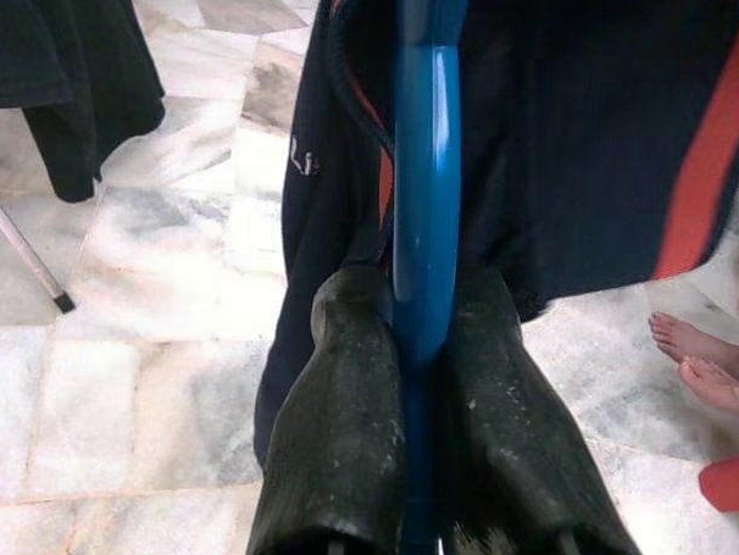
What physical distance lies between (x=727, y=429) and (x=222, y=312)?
945 mm

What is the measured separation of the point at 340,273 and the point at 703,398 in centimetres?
93.6

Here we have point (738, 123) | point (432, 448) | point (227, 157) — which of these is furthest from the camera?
point (227, 157)

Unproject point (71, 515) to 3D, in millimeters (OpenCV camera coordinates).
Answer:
(-421, 335, 686)

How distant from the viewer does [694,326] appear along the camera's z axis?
3.291 feet

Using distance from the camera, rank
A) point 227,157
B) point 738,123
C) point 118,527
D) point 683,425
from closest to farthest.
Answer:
point 738,123, point 118,527, point 683,425, point 227,157

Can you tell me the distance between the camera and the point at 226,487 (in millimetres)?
748

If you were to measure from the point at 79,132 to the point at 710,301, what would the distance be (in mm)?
1236

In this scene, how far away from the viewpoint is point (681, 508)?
809 mm

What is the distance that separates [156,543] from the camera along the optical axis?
69.8cm

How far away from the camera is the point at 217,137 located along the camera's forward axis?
109.6cm

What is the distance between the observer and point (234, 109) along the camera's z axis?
1151 millimetres

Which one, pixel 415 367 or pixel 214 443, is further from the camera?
pixel 214 443

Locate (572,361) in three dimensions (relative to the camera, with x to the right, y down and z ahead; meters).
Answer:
(0.384, 0.160, 0.922)

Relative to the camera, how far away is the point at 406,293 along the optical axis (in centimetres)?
6.9

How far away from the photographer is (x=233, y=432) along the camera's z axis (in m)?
0.779

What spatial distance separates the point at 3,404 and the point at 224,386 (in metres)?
0.330

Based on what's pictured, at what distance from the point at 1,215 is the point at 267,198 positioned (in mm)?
457

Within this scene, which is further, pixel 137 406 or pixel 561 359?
pixel 561 359

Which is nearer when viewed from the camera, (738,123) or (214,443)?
(738,123)

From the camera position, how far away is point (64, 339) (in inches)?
31.90

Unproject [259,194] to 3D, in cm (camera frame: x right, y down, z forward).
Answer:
(-23.2, -17.3, 102.9)

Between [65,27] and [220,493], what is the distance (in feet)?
2.218
